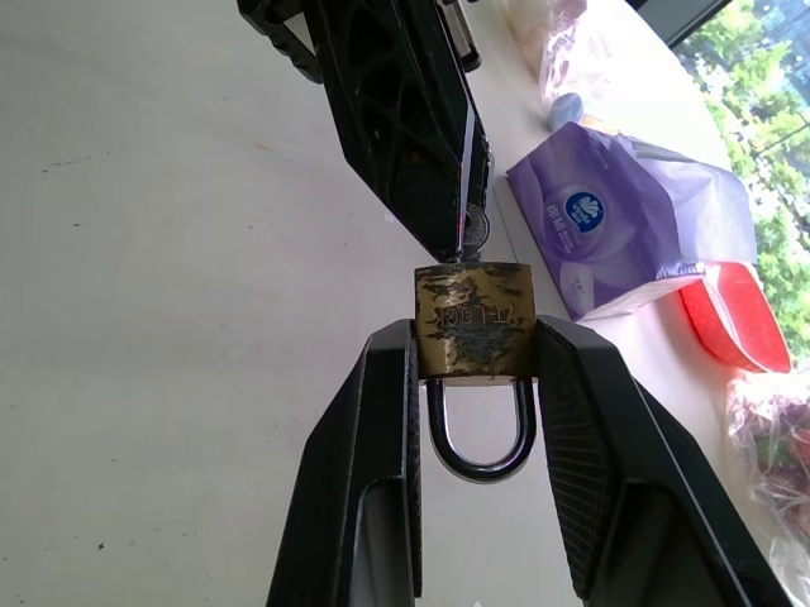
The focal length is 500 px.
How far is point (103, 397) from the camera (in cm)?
14.6
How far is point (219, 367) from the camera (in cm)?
17.2
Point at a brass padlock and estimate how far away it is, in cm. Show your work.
Pixel: (475, 323)
Edge pixels: (415, 319), (535, 319)
Size in pixels = 535 - 415 = 120 px
Real size: about 2.4 cm
Distance = focal length * real size / size in pixels = 500 * 2.4 / 120 = 10.0 cm
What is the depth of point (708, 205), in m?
0.297
